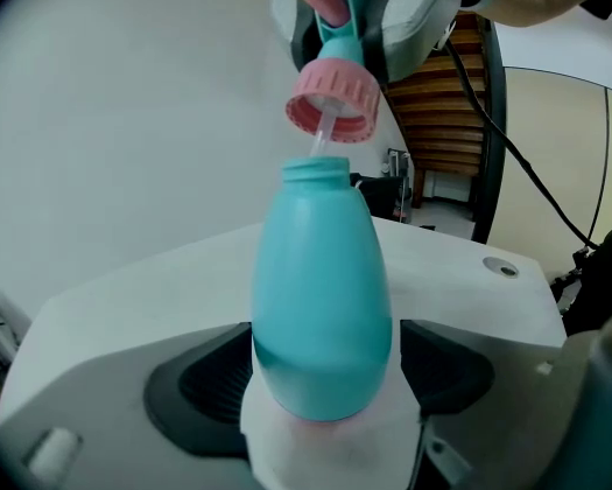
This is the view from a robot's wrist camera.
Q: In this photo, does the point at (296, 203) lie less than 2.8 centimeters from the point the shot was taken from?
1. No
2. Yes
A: 1
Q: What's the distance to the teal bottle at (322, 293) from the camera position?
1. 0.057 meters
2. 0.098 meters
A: 1
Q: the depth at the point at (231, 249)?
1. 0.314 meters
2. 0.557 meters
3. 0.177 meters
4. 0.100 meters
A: 1
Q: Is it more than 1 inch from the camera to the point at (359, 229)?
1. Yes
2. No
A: 1
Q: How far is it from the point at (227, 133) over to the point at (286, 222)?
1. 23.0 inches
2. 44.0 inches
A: 2
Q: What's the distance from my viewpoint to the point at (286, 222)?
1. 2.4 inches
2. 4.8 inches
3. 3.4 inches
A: 1
